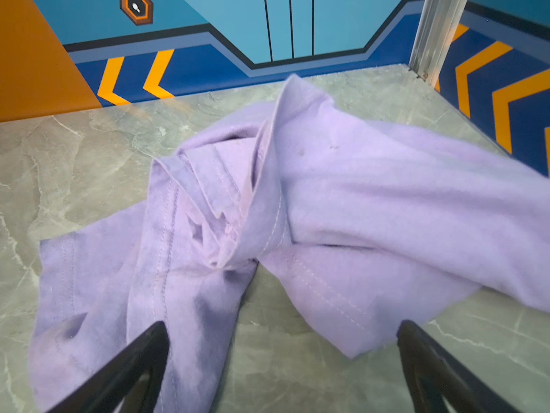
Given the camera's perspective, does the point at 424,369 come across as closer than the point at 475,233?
Yes

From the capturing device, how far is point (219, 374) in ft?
0.462

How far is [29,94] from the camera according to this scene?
0.419 metres

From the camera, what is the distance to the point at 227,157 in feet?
0.574

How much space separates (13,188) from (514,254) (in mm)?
474

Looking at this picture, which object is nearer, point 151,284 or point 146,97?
point 151,284

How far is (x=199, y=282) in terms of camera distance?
6.01 inches

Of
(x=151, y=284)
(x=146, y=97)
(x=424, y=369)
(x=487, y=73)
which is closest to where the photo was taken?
(x=424, y=369)

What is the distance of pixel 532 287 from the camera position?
0.401 ft

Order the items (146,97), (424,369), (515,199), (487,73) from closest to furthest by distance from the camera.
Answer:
(424,369) → (515,199) → (487,73) → (146,97)

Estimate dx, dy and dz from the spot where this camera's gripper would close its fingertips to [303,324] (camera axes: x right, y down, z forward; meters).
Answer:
(0.016, 0.025, 0.059)

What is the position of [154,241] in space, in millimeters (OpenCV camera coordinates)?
(-89, 24, 175)

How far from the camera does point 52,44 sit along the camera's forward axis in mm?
369

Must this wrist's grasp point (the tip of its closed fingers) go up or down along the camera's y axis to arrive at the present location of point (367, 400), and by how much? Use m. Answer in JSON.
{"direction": "down", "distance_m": 0.051}

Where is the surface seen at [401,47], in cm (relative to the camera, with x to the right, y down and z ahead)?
(22.7, -26.8, 40.0)

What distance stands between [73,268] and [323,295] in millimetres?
211

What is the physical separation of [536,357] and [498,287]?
44 mm

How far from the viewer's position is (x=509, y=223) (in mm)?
123

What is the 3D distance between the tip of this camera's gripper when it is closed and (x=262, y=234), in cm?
3.8

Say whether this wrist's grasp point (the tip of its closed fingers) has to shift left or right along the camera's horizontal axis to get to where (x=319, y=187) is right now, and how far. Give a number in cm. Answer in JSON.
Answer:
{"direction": "right", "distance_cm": 2.1}

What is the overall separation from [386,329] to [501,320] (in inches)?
3.26

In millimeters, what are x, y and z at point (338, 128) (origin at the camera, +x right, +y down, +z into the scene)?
(43, -49, 153)

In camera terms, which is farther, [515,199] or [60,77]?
[60,77]

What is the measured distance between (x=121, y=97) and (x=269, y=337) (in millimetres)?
478

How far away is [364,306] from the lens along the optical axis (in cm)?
12.4

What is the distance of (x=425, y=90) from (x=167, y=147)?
36.2cm

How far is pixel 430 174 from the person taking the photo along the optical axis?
0.122 m
